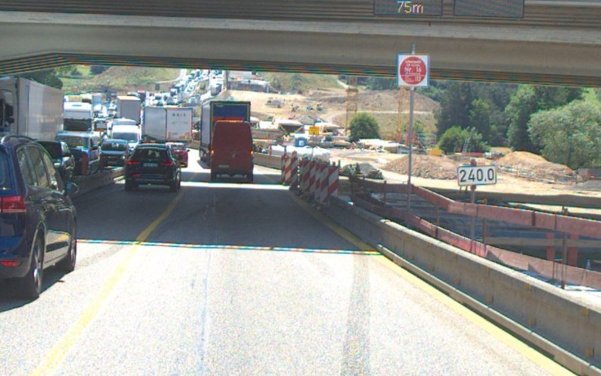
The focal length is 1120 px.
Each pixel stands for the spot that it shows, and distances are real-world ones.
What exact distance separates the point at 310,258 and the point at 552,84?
46.5 metres

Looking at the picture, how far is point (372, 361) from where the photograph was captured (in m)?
8.66

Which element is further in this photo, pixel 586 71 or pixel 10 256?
pixel 586 71

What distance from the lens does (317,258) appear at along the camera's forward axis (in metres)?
17.1

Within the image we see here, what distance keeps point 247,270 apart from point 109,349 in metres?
6.20

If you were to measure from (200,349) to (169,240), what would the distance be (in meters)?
10.7

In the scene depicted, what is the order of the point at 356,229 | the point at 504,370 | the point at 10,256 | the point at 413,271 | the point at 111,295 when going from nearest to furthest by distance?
the point at 504,370 → the point at 10,256 → the point at 111,295 → the point at 413,271 → the point at 356,229

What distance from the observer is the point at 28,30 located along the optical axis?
184ft

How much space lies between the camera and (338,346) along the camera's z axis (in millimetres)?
9377

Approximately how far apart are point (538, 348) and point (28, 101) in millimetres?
40836

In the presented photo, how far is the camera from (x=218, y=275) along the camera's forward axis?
14.4 meters

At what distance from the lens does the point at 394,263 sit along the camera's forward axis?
16.8 m

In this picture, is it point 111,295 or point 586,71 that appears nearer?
point 111,295

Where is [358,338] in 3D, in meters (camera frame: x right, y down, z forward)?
(0.50, 1.24, 9.78)

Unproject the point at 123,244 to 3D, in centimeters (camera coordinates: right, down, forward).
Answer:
(-295, 91, 1864)

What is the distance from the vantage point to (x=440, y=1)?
71.3ft

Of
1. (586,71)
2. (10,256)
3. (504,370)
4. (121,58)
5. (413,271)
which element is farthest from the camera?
(121,58)

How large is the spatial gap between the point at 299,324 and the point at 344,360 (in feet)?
6.00

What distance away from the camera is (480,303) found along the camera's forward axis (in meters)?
11.7

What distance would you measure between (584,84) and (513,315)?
5050 cm

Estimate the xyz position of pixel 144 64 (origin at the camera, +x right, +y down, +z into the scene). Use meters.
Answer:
(-8.81, -6.63, 63.00)

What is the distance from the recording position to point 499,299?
11.3 metres

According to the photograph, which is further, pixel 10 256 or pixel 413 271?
pixel 413 271
